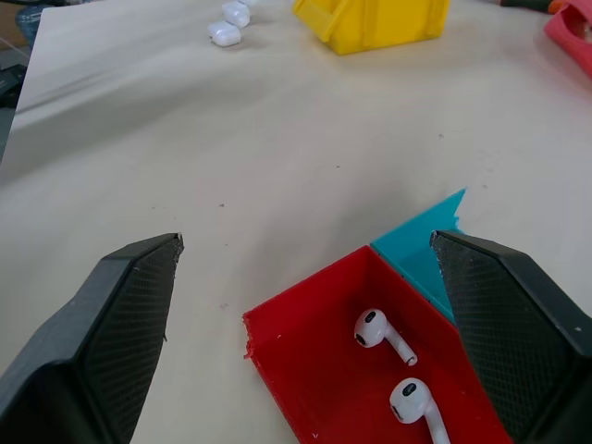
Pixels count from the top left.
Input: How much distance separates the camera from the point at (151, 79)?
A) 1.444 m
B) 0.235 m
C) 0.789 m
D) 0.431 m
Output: D
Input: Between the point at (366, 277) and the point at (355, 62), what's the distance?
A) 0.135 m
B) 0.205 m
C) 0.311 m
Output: C
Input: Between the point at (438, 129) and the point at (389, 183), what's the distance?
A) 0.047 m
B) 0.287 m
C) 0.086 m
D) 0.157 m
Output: C
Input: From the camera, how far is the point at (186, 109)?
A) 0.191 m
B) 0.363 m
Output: B
